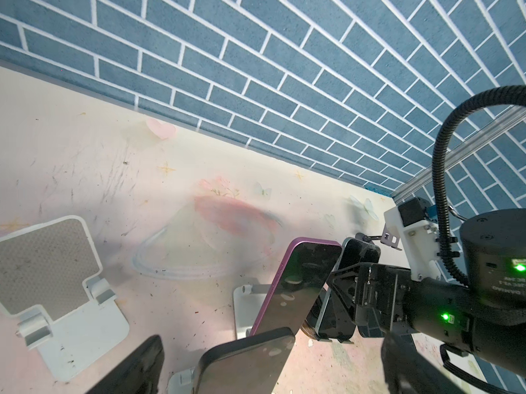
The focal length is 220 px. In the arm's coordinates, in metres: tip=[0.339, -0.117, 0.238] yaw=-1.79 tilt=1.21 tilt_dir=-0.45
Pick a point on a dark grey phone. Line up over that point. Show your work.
Dark grey phone: at (247, 361)
Spot straight below the gripper: (224, 355)
Gap right in the picture ≈ 0.021 m
Gap up in the picture ≈ -0.002 m
Picture right, in the arm's axes = (cos(yaw), sin(yaw)) = (cos(-1.79), sin(-1.79)) = (-0.217, -0.976)
Picture up, in the arm's axes = (-sin(yaw), cos(yaw)) = (0.976, -0.217)
Move = gap right · picture right + gap up · picture up = 0.021 · (-0.217, -0.976) + (-0.002) · (0.976, -0.217) = (-0.007, -0.020) m
New position = tip + move = (0.339, -0.117) + (-0.007, -0.020) = (0.332, -0.137) m
Distance to move = √((-0.007)² + (-0.020)²) = 0.021 m
Lined up before the move (within 0.02 m)? 0.021 ≥ 0.02, so no
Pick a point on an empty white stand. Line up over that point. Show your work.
Empty white stand: at (32, 266)
Spot straight below the gripper: (224, 355)
Gap right in the picture ≈ -0.132 m
Gap up in the picture ≈ 0.055 m
Picture right, in the arm's axes = (cos(yaw), sin(yaw)) = (cos(-1.79), sin(-1.79)) = (-0.217, -0.976)
Picture up, in the arm's axes = (-sin(yaw), cos(yaw)) = (0.976, -0.217)
Move = gap right · picture right + gap up · picture up = -0.132 · (-0.217, -0.976) + 0.055 · (0.976, -0.217) = (0.082, 0.117) m
New position = tip + move = (0.339, -0.117) + (0.082, 0.117) = (0.421, 0.000) m
Distance to move = √(0.082² + 0.117²) = 0.143 m
Lined up before the move (within 0.02 m)? 0.143 ≥ 0.02, so no
